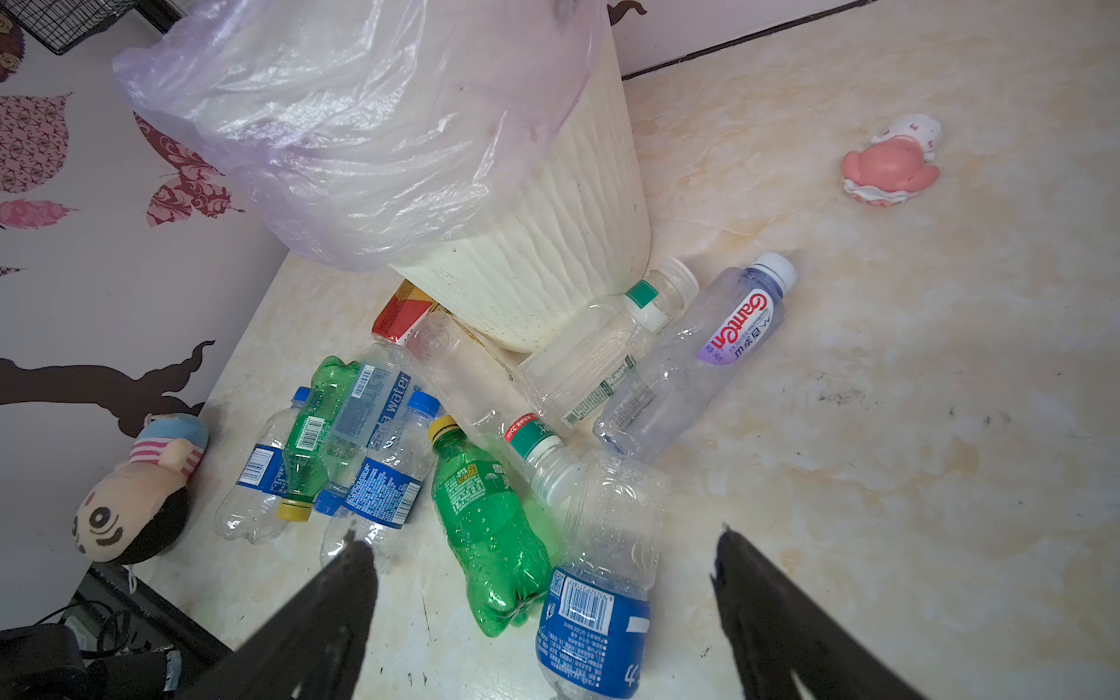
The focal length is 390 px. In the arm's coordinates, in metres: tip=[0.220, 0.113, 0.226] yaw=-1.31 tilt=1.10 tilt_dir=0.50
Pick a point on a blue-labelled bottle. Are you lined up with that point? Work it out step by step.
Blue-labelled bottle: at (594, 605)
Going straight down, the gripper lands at: (689, 595)
Offset right in the picture ≈ -0.045 m
Offset up in the picture ≈ -0.007 m
Picture right, in the arm's axes = (cos(yaw), sin(yaw)) = (cos(-1.31), sin(-1.31)) = (0.258, -0.966)
Picture up, in the arm's axes = (-sin(yaw), cos(yaw)) = (0.966, 0.258)
Move = offset right × picture right + offset up × picture up = -0.045 × (0.258, -0.966) + (-0.007) × (0.966, 0.258) = (-0.018, 0.042) m
Target = tip + move = (0.220, 0.113) + (-0.018, 0.042) = (0.202, 0.155) m
Length of the move = √((-0.018)² + 0.042²) = 0.046 m
Lined up (within 0.02 m)? 0.046 ≥ 0.02, so no
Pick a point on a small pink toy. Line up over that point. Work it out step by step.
Small pink toy: at (888, 164)
Going straight down, the gripper lands at: (689, 595)
Offset right in the picture ≈ 0.202 m
Offset up in the picture ≈ 0.257 m
Picture right, in the arm's axes = (cos(yaw), sin(yaw)) = (cos(-1.31), sin(-1.31)) = (0.258, -0.966)
Picture up, in the arm's axes = (-sin(yaw), cos(yaw)) = (0.966, 0.258)
Move = offset right × picture right + offset up × picture up = 0.202 × (0.258, -0.966) + 0.257 × (0.966, 0.258) = (0.300, -0.129) m
Target = tip + move = (0.220, 0.113) + (0.300, -0.129) = (0.520, -0.016) m
Length of the move = √(0.300² + (-0.129)²) = 0.327 m
Lined up before moving (within 0.02 m)? 0.327 ≥ 0.02, so no
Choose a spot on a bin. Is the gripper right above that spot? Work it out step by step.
Bin: at (546, 242)
Going straight down, the gripper lands at: (689, 595)
Offset right in the picture ≈ -0.037 m
Offset up in the picture ≈ 0.187 m
Picture right, in the arm's axes = (cos(yaw), sin(yaw)) = (cos(-1.31), sin(-1.31)) = (0.258, -0.966)
Picture up, in the arm's axes = (-sin(yaw), cos(yaw)) = (0.966, 0.258)
Move = offset right × picture right + offset up × picture up = -0.037 × (0.258, -0.966) + 0.187 × (0.966, 0.258) = (0.171, 0.084) m
Target = tip + move = (0.220, 0.113) + (0.171, 0.084) = (0.391, 0.197) m
Length of the move = √(0.171² + 0.084²) = 0.191 m
Lined up (within 0.02 m)? 0.191 ≥ 0.02, so no
